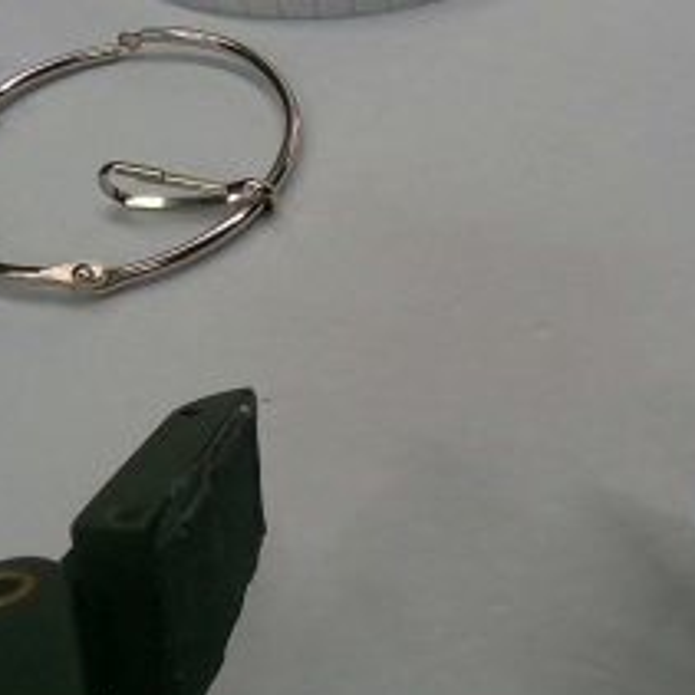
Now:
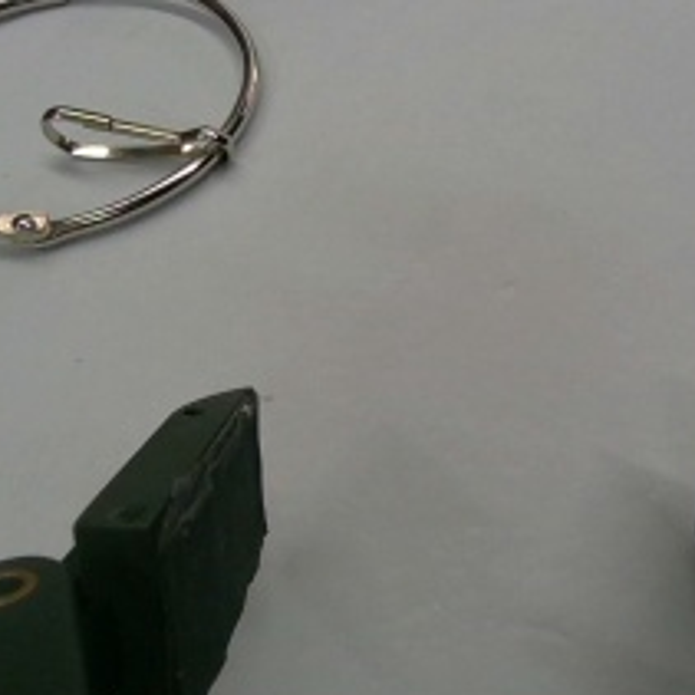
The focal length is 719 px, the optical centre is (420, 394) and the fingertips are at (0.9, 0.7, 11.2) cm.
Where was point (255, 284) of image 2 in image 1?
[298, 327]
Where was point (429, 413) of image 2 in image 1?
[457, 442]
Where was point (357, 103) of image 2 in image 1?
[393, 151]
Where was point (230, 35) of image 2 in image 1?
[272, 89]
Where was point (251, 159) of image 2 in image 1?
[294, 208]
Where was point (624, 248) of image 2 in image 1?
[647, 279]
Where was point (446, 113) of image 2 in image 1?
[479, 158]
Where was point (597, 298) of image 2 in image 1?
[620, 327]
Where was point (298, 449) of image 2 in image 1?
[317, 476]
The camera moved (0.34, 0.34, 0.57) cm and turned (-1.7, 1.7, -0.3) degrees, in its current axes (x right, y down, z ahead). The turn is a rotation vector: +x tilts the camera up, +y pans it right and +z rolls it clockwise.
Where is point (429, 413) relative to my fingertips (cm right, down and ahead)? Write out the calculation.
Same point in image 1: (457, 442)
Lens distortion: small
Without the rotation = (457, 442) rotated by (1.7, -1.7, 0.3) degrees = (435, 421)
Disparity in y = 421 - 413 = 8 px, too small to triangulate
Depth by eye ≈ 12.4 cm
Right of the camera = (x - centre x) · depth / focal length = (429 - 420) · 12.4 / 719 = 0.2 cm
Down from the camera = (y - centre y) · depth / focal length = (413 - 394) · 12.4 / 719 = 0.3 cm
From the fingertips = (right, down, depth) - fingertips = (0.2, 0.3, 12.4) - (0.9, 0.7, 11.2) = (-0.7, -0.4, 1.2) cm
Is that point where the fingertips would close? maybe
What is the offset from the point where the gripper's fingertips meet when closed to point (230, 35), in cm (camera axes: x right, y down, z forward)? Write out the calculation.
Same point in image 1: (272, 89)
Lens distortion: small
Without the rotation = (272, 89) rotated by (1.7, -1.7, 0.3) degrees = (249, 61)
Disparity in y = 61 - 35 = 26 px
Pixels from centre = 61 - 394 = -333 px
Depth = (focal length · move down - pixels from centre · move ahead) / disparity = (719 · 0.34 - (-333) · 0.57) / 26 = (244.46 - (-189.81)) / 26 = 434.27 / 26 = 16.7 cm
Right of the camera = (x - centre x) · depth / focal length = (230 - 420) · 16.7 / 719 = -4.4 cm
Down from the camera = (y - centre y) · depth / focal length = (35 - 394) · 16.7 / 719 = -8.3 cm
From the fingertips = (right, down, depth) - fingertips = (-4.4, -8.3, 16.7) - (0.9, 0.7, 11.2) = (-5.3, -9.0, 5.5) cm
Is that point where the fingertips would close? no
